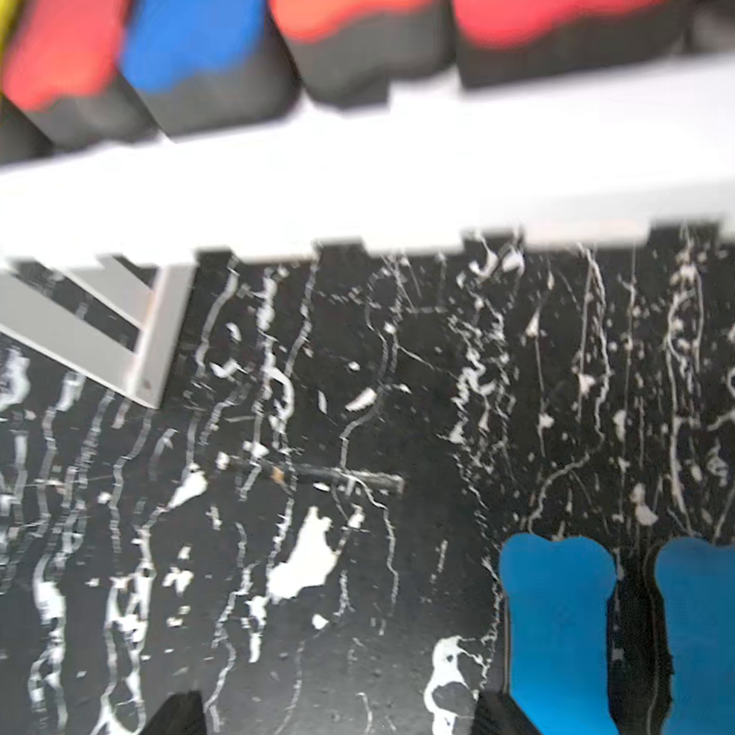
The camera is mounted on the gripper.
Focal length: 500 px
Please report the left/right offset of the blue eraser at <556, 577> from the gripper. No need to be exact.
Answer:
7 centimeters to the right.
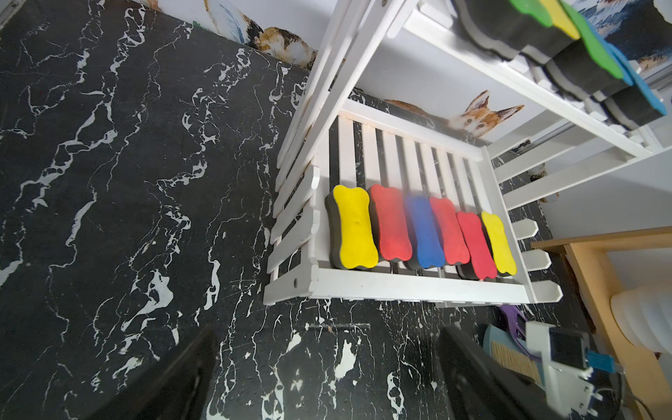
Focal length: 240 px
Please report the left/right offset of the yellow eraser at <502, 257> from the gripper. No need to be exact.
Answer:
20 centimeters to the right.
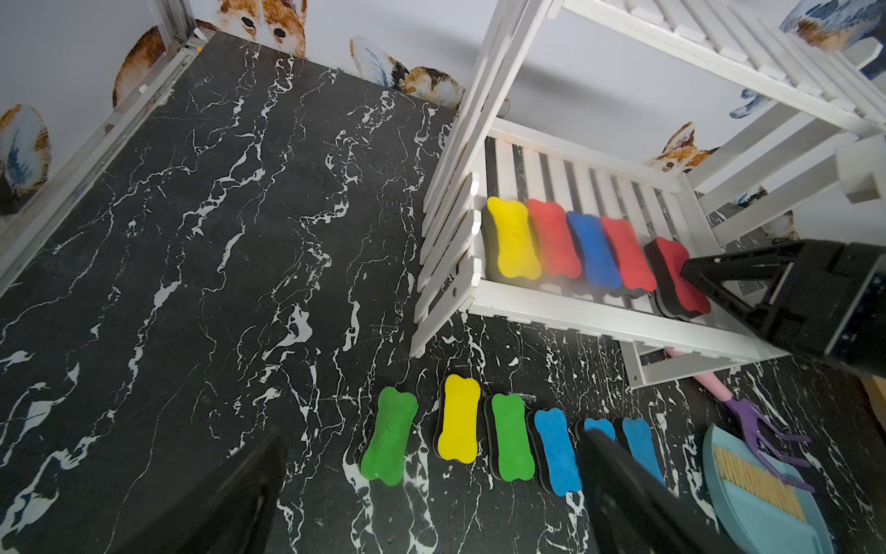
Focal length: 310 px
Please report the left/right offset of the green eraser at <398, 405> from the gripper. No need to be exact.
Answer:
3 centimeters to the left.
